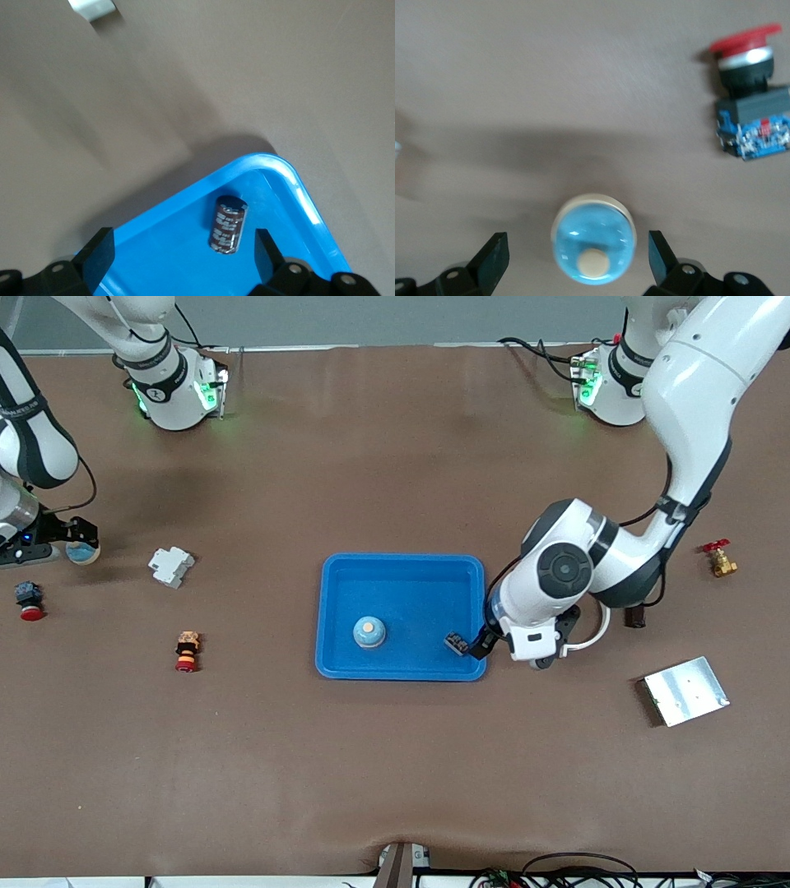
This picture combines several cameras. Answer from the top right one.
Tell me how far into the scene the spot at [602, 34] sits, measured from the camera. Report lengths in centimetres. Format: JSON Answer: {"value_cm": 16.6}
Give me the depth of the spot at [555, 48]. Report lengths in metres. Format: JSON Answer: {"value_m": 0.169}
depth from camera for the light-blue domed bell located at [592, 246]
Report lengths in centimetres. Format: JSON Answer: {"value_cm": 15.8}
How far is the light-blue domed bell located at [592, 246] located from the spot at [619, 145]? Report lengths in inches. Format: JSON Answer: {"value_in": 2.9}
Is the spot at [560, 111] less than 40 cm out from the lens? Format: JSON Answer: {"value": true}
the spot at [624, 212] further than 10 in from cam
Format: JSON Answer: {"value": false}
